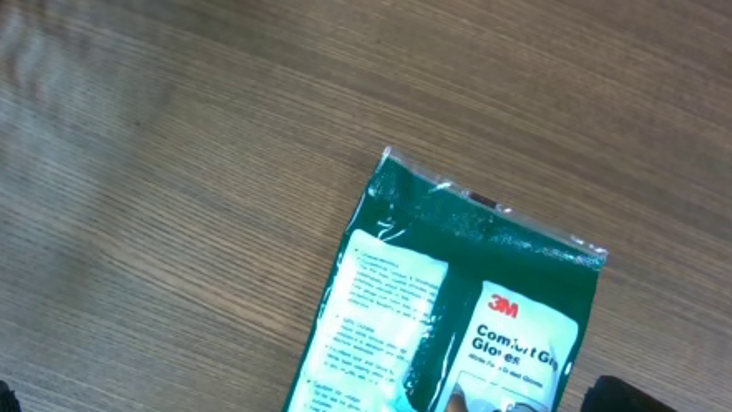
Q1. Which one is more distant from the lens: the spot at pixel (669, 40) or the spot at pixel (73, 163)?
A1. the spot at pixel (669, 40)

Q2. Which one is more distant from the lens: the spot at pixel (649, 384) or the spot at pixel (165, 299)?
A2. the spot at pixel (649, 384)

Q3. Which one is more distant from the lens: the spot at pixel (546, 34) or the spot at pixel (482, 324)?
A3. the spot at pixel (546, 34)

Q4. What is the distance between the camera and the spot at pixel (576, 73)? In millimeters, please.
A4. 334 millimetres

